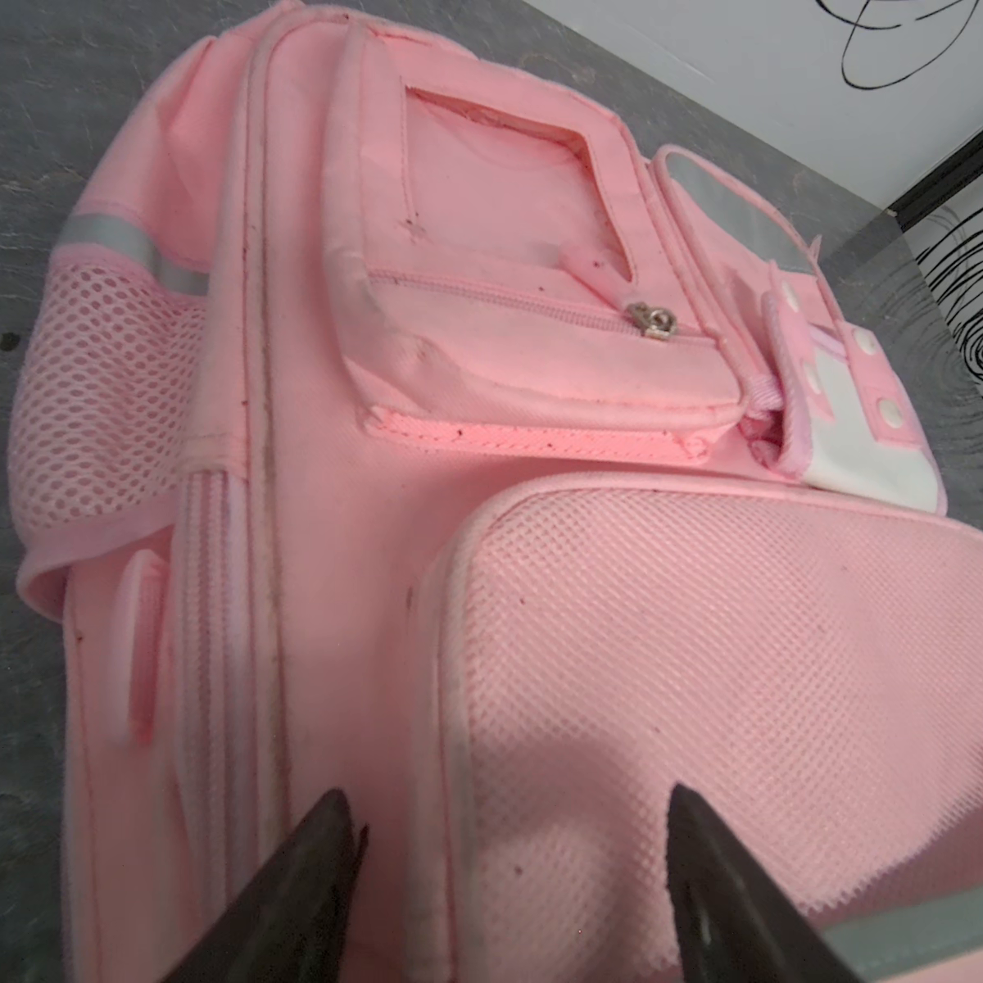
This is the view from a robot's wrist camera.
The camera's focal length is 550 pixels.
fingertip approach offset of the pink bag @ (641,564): 4.0 centimeters
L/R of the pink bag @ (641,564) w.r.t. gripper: right
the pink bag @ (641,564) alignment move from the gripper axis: right by 2.9 centimeters / up by 2.2 centimeters
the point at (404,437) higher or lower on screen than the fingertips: higher
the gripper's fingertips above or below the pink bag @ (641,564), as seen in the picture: below
